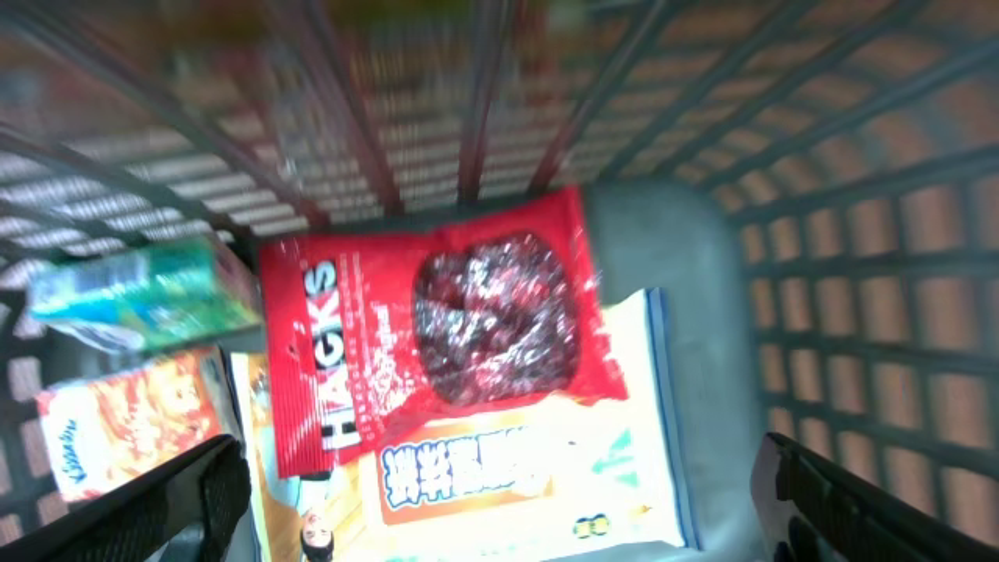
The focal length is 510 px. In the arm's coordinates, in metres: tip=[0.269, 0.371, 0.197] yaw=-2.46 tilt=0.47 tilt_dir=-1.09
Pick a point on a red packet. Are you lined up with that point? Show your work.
Red packet: pixel (428, 336)
Where the gripper would land: (466, 352)
Gap right in the image ≈ -0.019 m
Gap up in the image ≈ 0.007 m
Image right, in the arm's axes = (cos(yaw), sin(yaw)) = (cos(-2.46), sin(-2.46)) = (-0.777, -0.630)
Image up, in the arm's axes = (-sin(yaw), cos(yaw)) = (0.630, -0.777)
Move = gap right * image right + gap up * image up = -0.019 * (-0.777, -0.630) + 0.007 * (0.630, -0.777) = (0.019, 0.007) m
Target = tip + move = (0.269, 0.371) + (0.019, 0.007) = (0.288, 0.378) m
Length of the move = sqrt(0.019^2 + 0.007^2) = 0.02025 m
Lined up (within 0.02 m)? 0.02025 >= 0.02, so no
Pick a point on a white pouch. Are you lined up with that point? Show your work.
White pouch: pixel (626, 453)
Where the gripper would land: (466, 352)
Gap right in the image ≈ 0.087 m
Gap up in the image ≈ -0.055 m
Image right, in the arm's axes = (cos(yaw), sin(yaw)) = (cos(-2.46), sin(-2.46)) = (-0.777, -0.630)
Image up, in the arm's axes = (-sin(yaw), cos(yaw)) = (0.630, -0.777)
Move = gap right * image right + gap up * image up = 0.087 * (-0.777, -0.630) + (-0.055) * (0.630, -0.777) = (-0.102, -0.012) m
Target = tip + move = (0.269, 0.371) + (-0.102, -0.012) = (0.167, 0.359) m
Length of the move = sqrt((-0.102)^2 + (-0.012)^2) = 0.103 m
Lined up (within 0.02 m)? 0.103 >= 0.02, so no
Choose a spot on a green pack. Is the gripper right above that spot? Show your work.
Green pack: pixel (141, 298)
Where the gripper would land: (466, 352)
Gap right in the image ≈ -0.136 m
Gap up in the image ≈ 0.026 m
Image right, in the arm's axes = (cos(yaw), sin(yaw)) = (cos(-2.46), sin(-2.46)) = (-0.777, -0.630)
Image up, in the arm's axes = (-sin(yaw), cos(yaw)) = (0.630, -0.777)
Move = gap right * image right + gap up * image up = -0.136 * (-0.777, -0.630) + 0.026 * (0.630, -0.777) = (0.122, 0.065) m
Target = tip + move = (0.269, 0.371) + (0.122, 0.065) = (0.391, 0.436) m
Length of the move = sqrt(0.122^2 + 0.065^2) = 0.138 m
Lined up (within 0.02 m)? 0.138 >= 0.02, so no
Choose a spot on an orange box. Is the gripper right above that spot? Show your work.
Orange box: pixel (135, 423)
Where the gripper would land: (466, 352)
Gap right in the image ≈ -0.150 m
Gap up in the image ≈ -0.031 m
Image right, in the arm's axes = (cos(yaw), sin(yaw)) = (cos(-2.46), sin(-2.46)) = (-0.777, -0.630)
Image up, in the arm's axes = (-sin(yaw), cos(yaw)) = (0.630, -0.777)
Move = gap right * image right + gap up * image up = -0.150 * (-0.777, -0.630) + (-0.031) * (0.630, -0.777) = (0.097, 0.119) m
Target = tip + move = (0.269, 0.371) + (0.097, 0.119) = (0.366, 0.490) m
Length of the move = sqrt(0.097^2 + 0.119^2) = 0.154 m
Lined up (within 0.02 m)? 0.154 >= 0.02, so no
